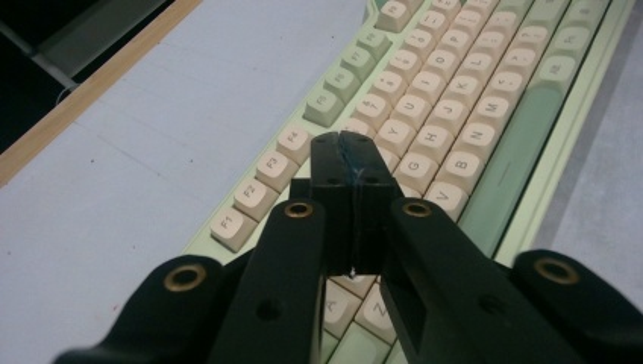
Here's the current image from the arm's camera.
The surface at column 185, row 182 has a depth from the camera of 239 millimeters.
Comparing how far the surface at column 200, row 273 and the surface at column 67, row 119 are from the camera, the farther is the surface at column 67, row 119.
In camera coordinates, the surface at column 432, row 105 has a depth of 180 millimeters.
